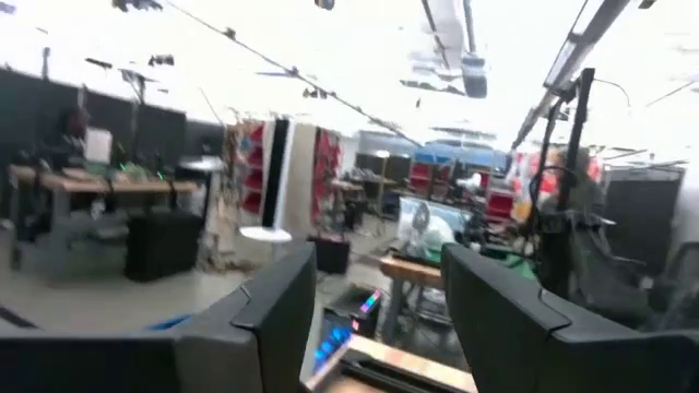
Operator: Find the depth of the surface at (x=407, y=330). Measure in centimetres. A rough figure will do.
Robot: I'd estimate 247 cm.
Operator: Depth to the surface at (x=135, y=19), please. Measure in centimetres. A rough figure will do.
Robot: Roughly 396 cm.
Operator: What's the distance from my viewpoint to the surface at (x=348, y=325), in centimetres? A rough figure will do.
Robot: The camera is 184 cm from the surface at (x=348, y=325).
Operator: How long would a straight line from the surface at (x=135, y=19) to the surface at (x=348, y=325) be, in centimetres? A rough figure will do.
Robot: They're about 420 cm apart.
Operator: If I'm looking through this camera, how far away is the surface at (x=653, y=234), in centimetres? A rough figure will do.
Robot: Looks like 432 cm.
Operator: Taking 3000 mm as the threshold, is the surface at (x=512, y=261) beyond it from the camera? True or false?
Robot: false
